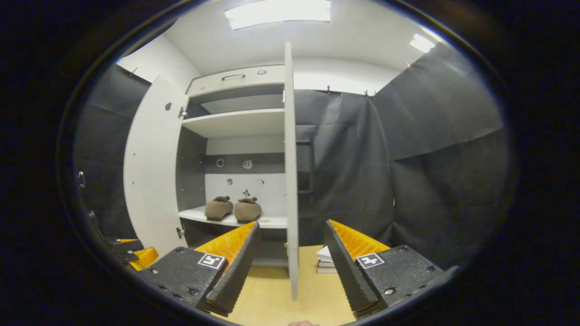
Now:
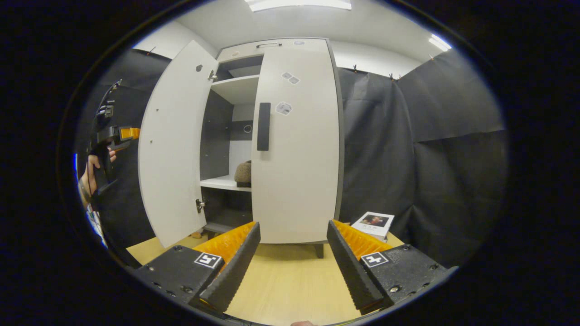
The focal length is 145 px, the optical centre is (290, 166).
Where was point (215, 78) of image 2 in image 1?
[185, 115]
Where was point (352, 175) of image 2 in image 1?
[326, 200]
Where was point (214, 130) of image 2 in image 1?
[189, 165]
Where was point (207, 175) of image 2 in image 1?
[184, 207]
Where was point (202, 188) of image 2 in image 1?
[180, 218]
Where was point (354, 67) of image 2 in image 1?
[328, 88]
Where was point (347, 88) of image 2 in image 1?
[320, 113]
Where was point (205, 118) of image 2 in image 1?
[178, 155]
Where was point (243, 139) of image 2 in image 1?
[217, 173]
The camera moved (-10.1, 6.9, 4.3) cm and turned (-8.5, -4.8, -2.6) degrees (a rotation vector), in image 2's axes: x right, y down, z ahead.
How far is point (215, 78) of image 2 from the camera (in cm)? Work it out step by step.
Match in image 1: (185, 115)
Lens distortion: too large to triangulate
Depth ≈ 44.7 cm
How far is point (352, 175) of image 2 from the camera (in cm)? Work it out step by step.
Match in image 1: (326, 200)
Lens distortion: too large to triangulate
Depth ≈ 93.7 cm
